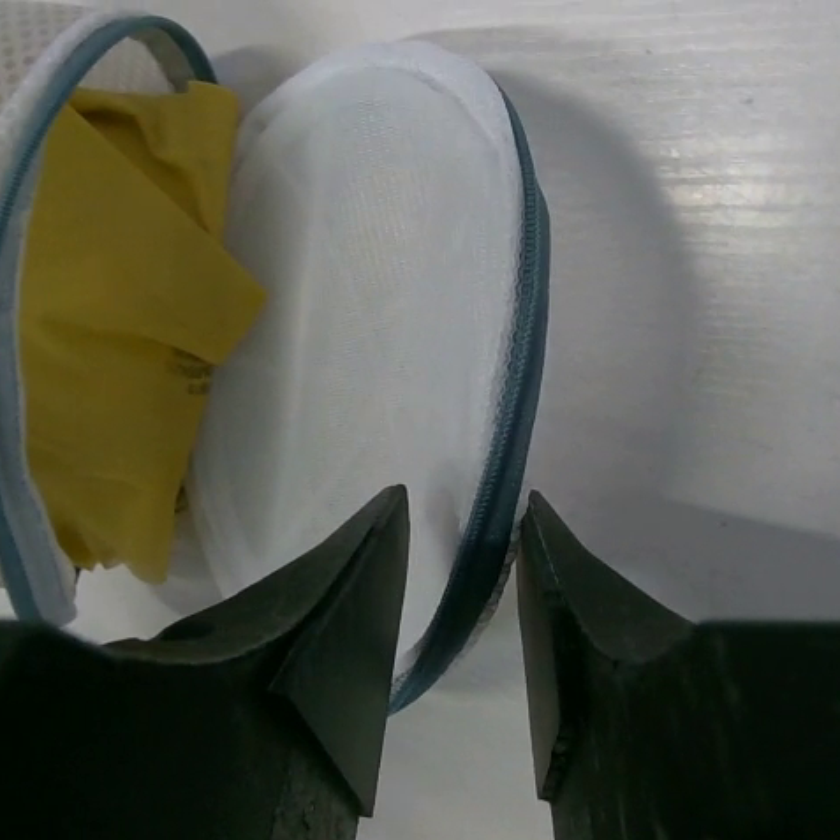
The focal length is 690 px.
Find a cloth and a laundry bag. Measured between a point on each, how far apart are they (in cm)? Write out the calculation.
Cloth: at (136, 300), depth ≈ 18.1 cm
Laundry bag: at (390, 219), depth ≈ 16.9 cm
Gap in the image plane ≈ 7.1 cm
Depth gap = 18.1 - 16.9 = 1.2 cm
Total distance = √(gap in the image plane² + depth gap²) = √(7.1² + 1.2²) = 7.2 cm
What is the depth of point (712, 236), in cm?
13.8
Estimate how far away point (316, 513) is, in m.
0.20
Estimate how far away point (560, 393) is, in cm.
16.2
